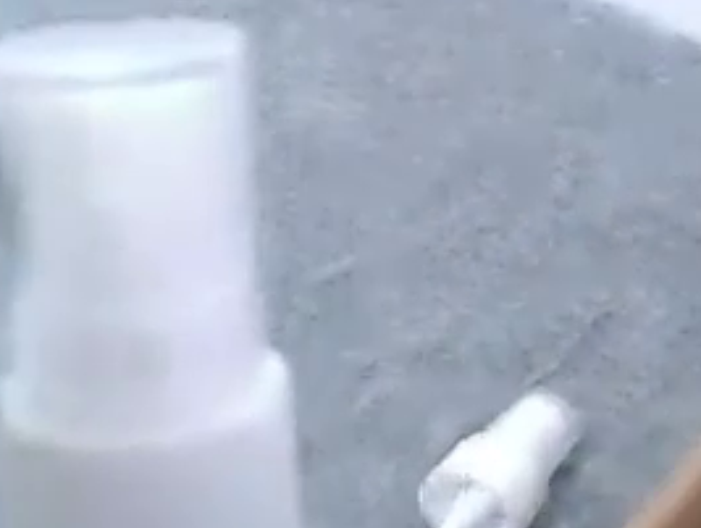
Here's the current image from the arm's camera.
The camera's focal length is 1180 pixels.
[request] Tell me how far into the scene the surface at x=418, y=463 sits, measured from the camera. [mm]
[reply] I'd estimate 298 millimetres.
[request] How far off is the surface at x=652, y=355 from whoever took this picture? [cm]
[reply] Roughly 33.9 centimetres.
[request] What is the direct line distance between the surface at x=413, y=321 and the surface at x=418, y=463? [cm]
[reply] Roughly 4.9 centimetres.
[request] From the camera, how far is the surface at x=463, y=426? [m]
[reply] Close to 0.307 metres.
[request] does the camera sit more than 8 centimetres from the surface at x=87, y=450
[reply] Yes.
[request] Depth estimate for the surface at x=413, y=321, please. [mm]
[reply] The depth is 333 millimetres.
